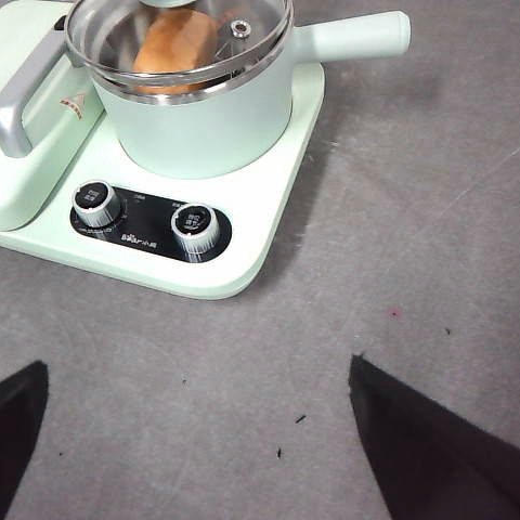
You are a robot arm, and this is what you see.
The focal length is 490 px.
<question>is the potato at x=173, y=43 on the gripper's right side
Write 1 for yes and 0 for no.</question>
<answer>0</answer>
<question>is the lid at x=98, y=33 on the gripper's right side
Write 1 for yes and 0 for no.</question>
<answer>0</answer>
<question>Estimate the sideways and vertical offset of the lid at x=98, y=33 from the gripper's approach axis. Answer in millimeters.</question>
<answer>Left: 76 millimeters, up: 97 millimeters.</answer>
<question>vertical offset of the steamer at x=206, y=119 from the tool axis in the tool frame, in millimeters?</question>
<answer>Up: 39 millimeters.</answer>
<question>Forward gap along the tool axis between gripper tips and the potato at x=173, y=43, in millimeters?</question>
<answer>280 millimeters.</answer>
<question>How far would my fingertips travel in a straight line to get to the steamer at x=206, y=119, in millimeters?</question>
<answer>252 millimeters.</answer>
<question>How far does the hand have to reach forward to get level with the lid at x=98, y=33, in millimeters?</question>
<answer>300 millimeters.</answer>
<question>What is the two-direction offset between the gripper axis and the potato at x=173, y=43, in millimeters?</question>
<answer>Left: 18 millimeters, up: 89 millimeters.</answer>
